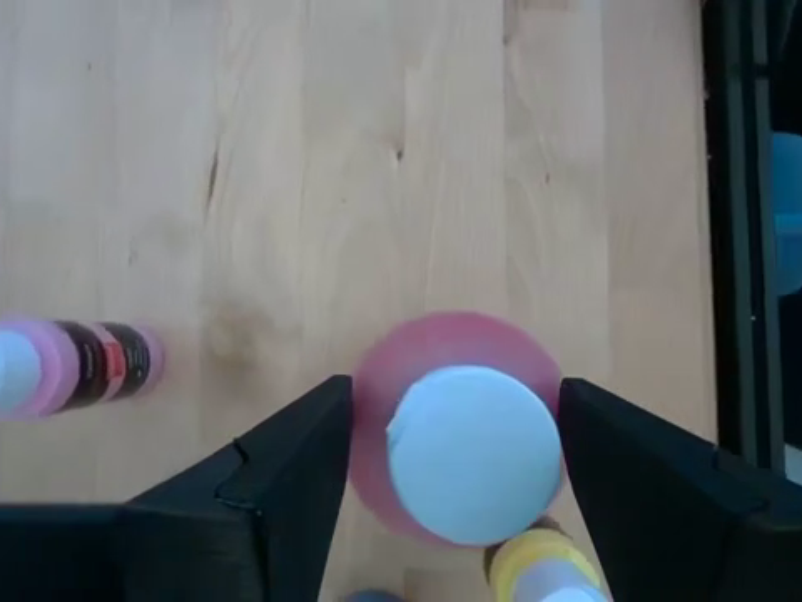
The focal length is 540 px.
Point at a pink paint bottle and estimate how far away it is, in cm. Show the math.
Pixel: (15, 368)
Edges: (26, 320), (32, 417)
Apparent size = √((32 - 26)² + (417 - 320)²) = 97 px
Real size ≈ 3.1 cm
Distance from the camera = focal length · real size / apparent size = 540 · 3.1 / 97 = 17.3 cm
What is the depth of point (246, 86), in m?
0.256
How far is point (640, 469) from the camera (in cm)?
7.6
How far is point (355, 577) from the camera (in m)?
0.241
